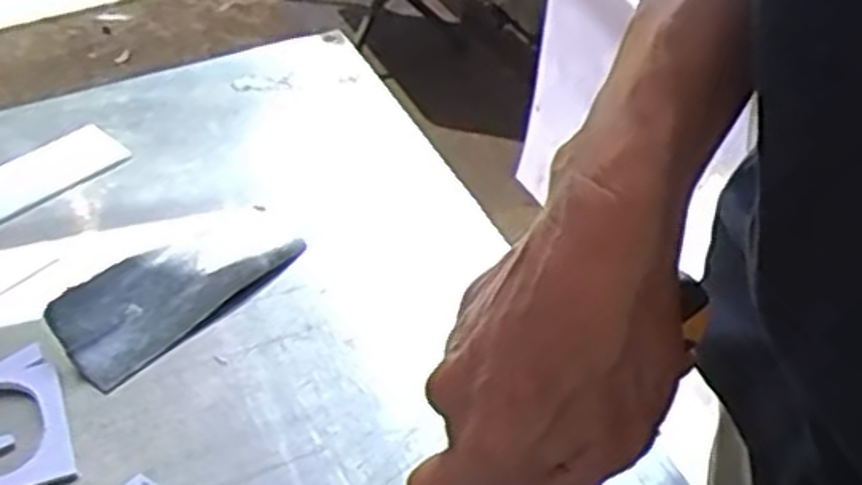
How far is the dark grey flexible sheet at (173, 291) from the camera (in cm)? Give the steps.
Opposite edges: (69, 360), (279, 216)
Actual size ≈ 13.3 cm
Size in pixels = √((279 - 69)² + (360 - 216)²) = 255 px
Focal length ≈ 970 px
Depth = focal length · actual size / size in pixels = 970 · 13.3 / 255 = 50.6 cm
